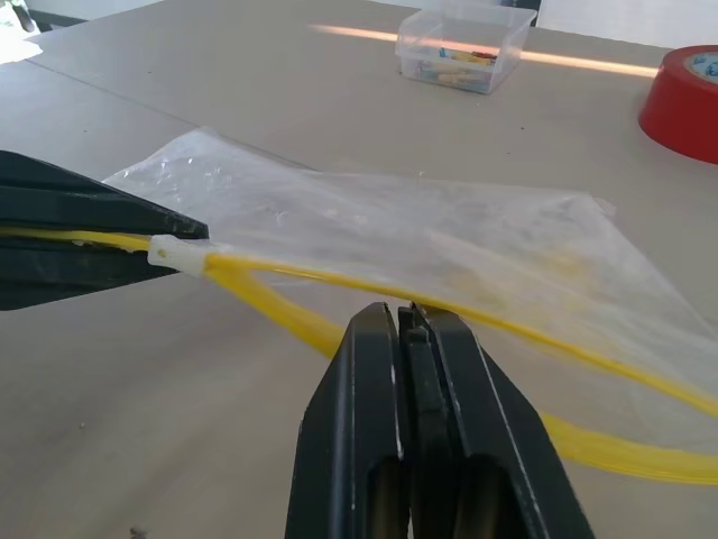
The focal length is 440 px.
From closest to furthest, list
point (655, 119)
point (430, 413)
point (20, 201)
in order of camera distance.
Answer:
point (430, 413) → point (20, 201) → point (655, 119)

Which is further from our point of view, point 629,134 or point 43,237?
point 629,134

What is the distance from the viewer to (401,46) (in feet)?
1.241

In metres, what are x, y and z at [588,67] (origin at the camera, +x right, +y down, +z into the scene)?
(0.227, -0.194, 0.420)

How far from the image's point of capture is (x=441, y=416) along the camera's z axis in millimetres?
62

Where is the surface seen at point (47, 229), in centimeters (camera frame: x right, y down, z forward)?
(-7.6, -1.0, 10.9)

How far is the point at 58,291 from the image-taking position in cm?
11.3

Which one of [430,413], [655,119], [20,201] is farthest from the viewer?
[655,119]

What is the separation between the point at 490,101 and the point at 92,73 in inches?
14.64

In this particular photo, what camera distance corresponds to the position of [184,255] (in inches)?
4.51

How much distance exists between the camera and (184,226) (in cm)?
11.8

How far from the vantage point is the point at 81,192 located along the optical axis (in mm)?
113

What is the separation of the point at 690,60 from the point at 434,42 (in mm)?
199

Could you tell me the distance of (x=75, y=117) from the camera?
0.349 m

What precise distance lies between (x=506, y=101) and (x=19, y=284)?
365 mm

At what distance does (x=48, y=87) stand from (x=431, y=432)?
48.0 cm

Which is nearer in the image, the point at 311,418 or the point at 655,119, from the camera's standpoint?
the point at 311,418

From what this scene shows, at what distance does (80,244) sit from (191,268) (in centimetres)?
2.9

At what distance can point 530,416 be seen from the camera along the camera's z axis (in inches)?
2.47

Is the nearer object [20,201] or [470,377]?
[470,377]

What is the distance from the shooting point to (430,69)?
0.383 meters

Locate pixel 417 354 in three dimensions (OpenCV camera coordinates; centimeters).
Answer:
(1.0, 1.4, 7.1)

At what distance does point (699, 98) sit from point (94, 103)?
455 mm
